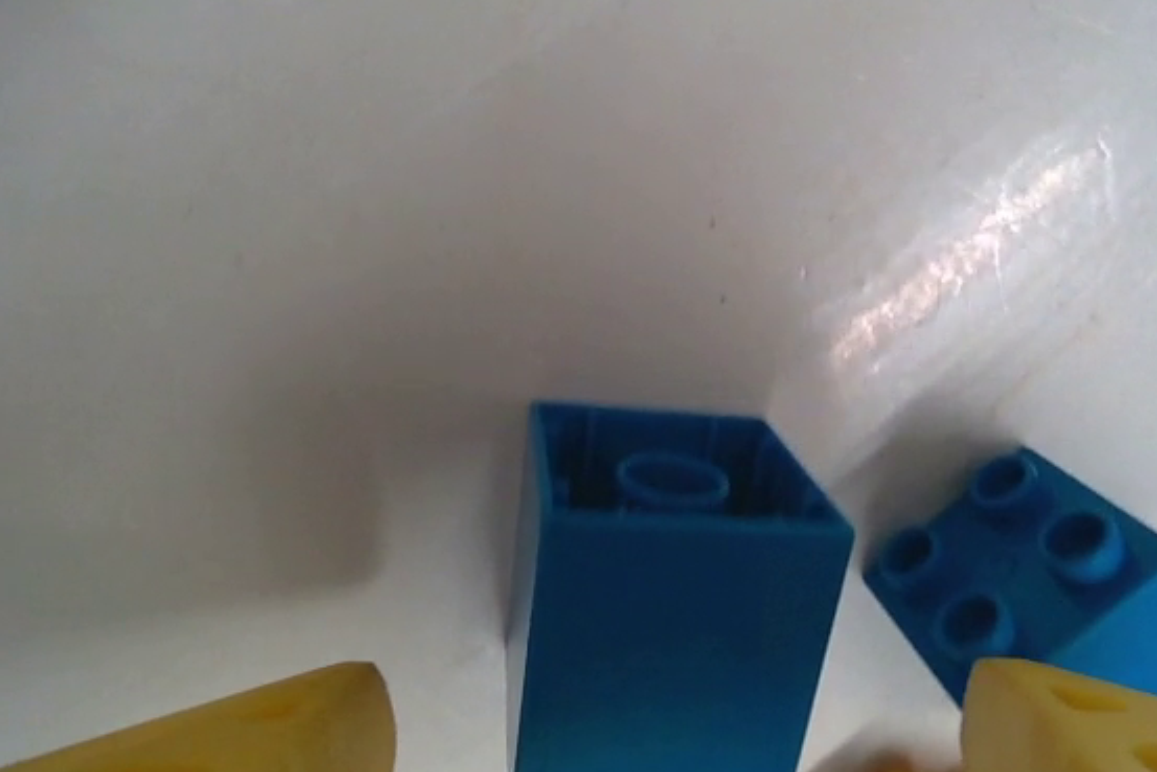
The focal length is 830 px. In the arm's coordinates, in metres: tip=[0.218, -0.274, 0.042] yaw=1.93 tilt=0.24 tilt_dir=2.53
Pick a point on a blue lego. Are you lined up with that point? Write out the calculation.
Blue lego: at (662, 609)
Where the gripper would land: (675, 704)
Gap right in the picture ≈ -0.002 m
Gap up in the picture ≈ 0.017 m
Picture right, in the arm's axes = (cos(yaw), sin(yaw)) = (cos(1.93), sin(1.93)) = (-0.352, 0.936)
Picture up, in the arm's axes = (-sin(yaw), cos(yaw)) = (-0.936, -0.352)
Move = gap right · picture right + gap up · picture up = -0.002 · (-0.352, 0.936) + 0.017 · (-0.936, -0.352) = (-0.015, -0.008) m
Goal = tip + move = (0.218, -0.274) + (-0.015, -0.008) = (0.203, -0.282) m
Length of the move = √((-0.015)² + (-0.008)²) = 0.017 m
Lined up (within 0.02 m)? 0.017 < 0.02, so yes
